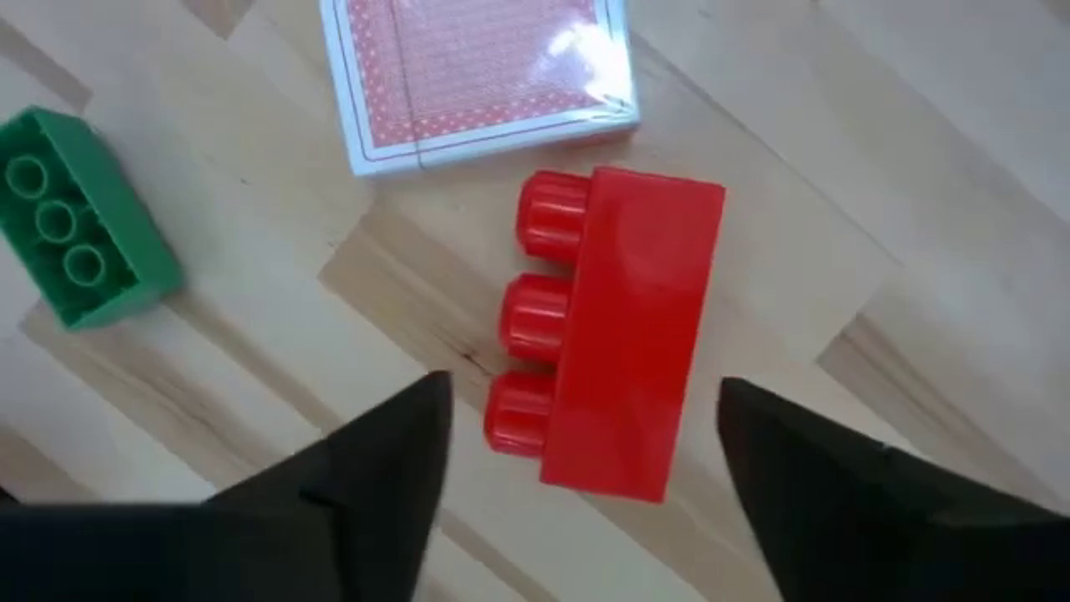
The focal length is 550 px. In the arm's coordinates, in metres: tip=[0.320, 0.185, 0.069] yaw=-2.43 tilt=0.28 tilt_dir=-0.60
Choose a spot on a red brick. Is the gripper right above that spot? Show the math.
Red brick: at (611, 335)
Going straight down, the gripper lands at: (585, 351)
Gap right in the picture ≈ 0.007 m
Gap up in the picture ≈ 0.006 m
Picture right, in the arm's axes = (cos(yaw), sin(yaw)) = (cos(-2.43), sin(-2.43)) = (-0.757, -0.653)
Picture up, in the arm's axes = (-sin(yaw), cos(yaw)) = (0.653, -0.757)
Move = gap right × picture right + gap up × picture up = 0.007 × (-0.757, -0.653) + 0.006 × (0.653, -0.757) = (-0.001, -0.009) m
New position = tip + move = (0.320, 0.185) + (-0.001, -0.009) = (0.319, 0.176) m
Distance to move = √((-0.001)² + (-0.009)²) = 0.009 m
Lined up (within 0.02 m)? 0.009 < 0.02, so yes
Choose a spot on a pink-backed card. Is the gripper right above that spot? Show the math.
Pink-backed card: at (477, 76)
Going straight down, the gripper lands at: (585, 351)
Gap right in the picture ≈ -0.032 m
Gap up in the picture ≈ 0.082 m
Picture right, in the arm's axes = (cos(yaw), sin(yaw)) = (cos(-2.43), sin(-2.43)) = (-0.757, -0.653)
Picture up, in the arm's axes = (-sin(yaw), cos(yaw)) = (0.653, -0.757)
Move = gap right × picture right + gap up × picture up = -0.032 × (-0.757, -0.653) + 0.082 × (0.653, -0.757) = (0.078, -0.041) m
New position = tip + move = (0.320, 0.185) + (0.078, -0.041) = (0.398, 0.144) m
Distance to move = √(0.078² + (-0.041)²) = 0.088 m
Lined up (within 0.02 m)? 0.088 ≥ 0.02, so no
